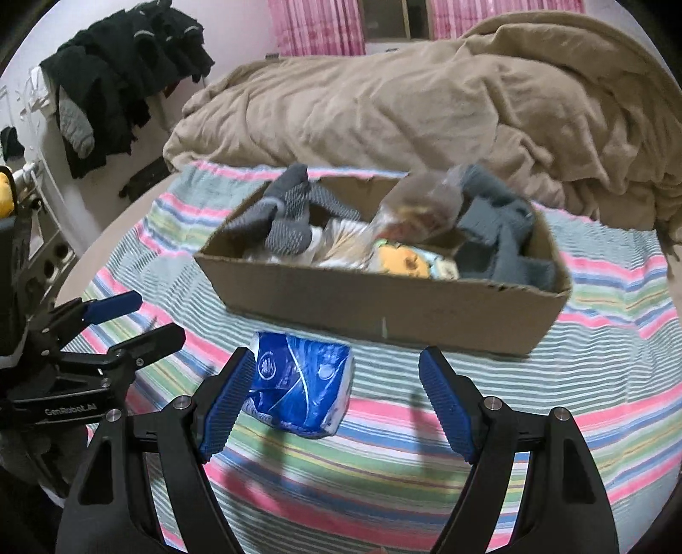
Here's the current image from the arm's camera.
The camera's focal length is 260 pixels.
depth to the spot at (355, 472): 0.123 m
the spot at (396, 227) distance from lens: 0.178 m
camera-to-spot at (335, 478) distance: 0.120 m
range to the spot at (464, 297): 0.124 m
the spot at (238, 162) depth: 0.460 m
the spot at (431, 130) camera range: 0.278 m
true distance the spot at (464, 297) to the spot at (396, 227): 0.075 m
